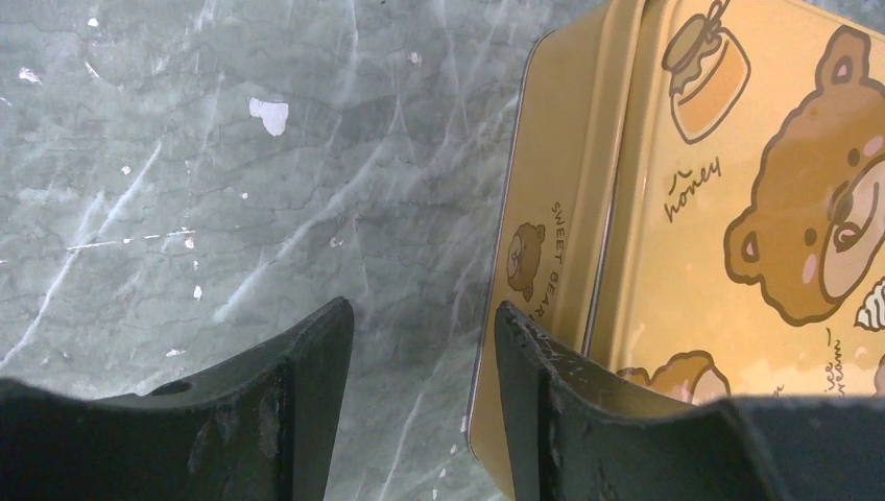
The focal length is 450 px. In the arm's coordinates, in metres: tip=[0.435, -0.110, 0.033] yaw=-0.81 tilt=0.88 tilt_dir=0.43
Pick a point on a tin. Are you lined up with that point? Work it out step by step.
Tin: at (692, 237)
Where the gripper would land if lowered vertically: (406, 296)
Error right in the picture: about 0.061 m
Error up in the picture: about 0.025 m
Picture right, in the arm's axes = (cos(yaw), sin(yaw)) = (cos(-0.81), sin(-0.81)) = (0.689, -0.724)
Picture up, in the arm's axes = (-sin(yaw), cos(yaw)) = (0.724, 0.689)
Move = error right * picture right + error up * picture up = 0.061 * (0.689, -0.724) + 0.025 * (0.724, 0.689) = (0.060, -0.027) m
Target = tip + move = (0.435, -0.110) + (0.060, -0.027) = (0.495, -0.137) m
Distance to move = sqrt(0.060^2 + (-0.027)^2) = 0.066 m
Lined up (within 0.02 m)? 0.066 >= 0.02, so no
